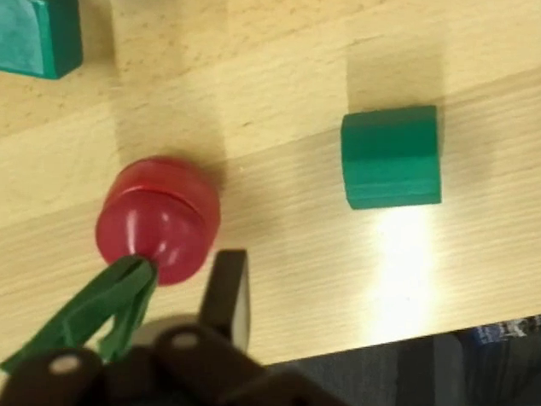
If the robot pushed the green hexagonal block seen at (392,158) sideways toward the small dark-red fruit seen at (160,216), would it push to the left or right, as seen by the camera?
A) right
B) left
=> B
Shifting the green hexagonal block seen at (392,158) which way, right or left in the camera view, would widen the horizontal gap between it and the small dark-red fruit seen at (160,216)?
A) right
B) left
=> A
